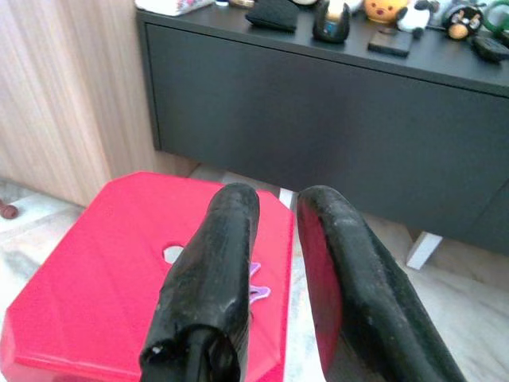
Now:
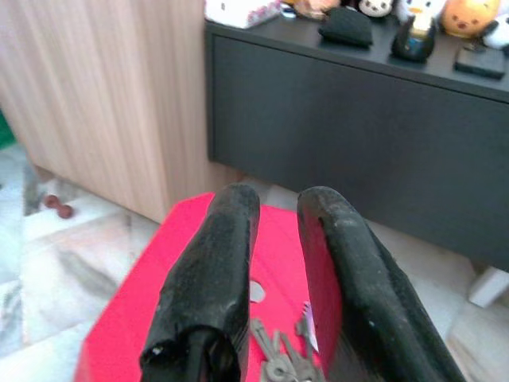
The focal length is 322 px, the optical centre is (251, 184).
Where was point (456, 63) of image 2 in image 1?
[368, 44]
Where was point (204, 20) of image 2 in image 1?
[135, 8]
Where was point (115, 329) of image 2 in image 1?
[43, 296]
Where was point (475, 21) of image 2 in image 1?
[390, 8]
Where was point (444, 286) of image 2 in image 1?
hidden
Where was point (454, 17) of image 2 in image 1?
[373, 5]
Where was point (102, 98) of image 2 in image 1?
[34, 89]
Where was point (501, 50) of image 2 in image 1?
[411, 33]
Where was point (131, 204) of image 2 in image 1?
[78, 199]
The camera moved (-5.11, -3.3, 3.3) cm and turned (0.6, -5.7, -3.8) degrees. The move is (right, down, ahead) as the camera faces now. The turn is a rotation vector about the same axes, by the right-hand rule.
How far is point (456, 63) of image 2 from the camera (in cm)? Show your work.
Same point in image 1: (368, 44)
Lens distortion: small
Corrected for the turn = (368, 44) rotated by (-0.6, 5.7, 3.8) degrees = (415, 51)
Disparity in x = 415 − 456 = -41 px
Pixels from centre = 415 − 251 = 164 px
Depth = (focal length × move right − pixels from centre × move ahead) ÷ disparity = (322 × (-5.11) − 164 × 3.3) ÷ (-41) = (-1645.42 − 541.2) ÷ (-41) = -2186.62 ÷ (-41) = 53.3 cm
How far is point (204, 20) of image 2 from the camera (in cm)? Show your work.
Same point in image 1: (135, 8)
Lens distortion: small
Corrected for the turn = (135, 8) rotated by (-0.6, 5.7, 3.8) degrees = (182, 11)
Disparity in x = 182 − 204 = -22 px
Pixels from centre = 182 − 251 = -69 px
Depth = (focal length × move right − pixels from centre × move ahead) ÷ disparity = (322 × (-5.11) − (-69) × 3.3) ÷ (-22) = (-1645.42 − (-227.7)) ÷ (-22) = -1417.72 ÷ (-22) = 64.4 cm
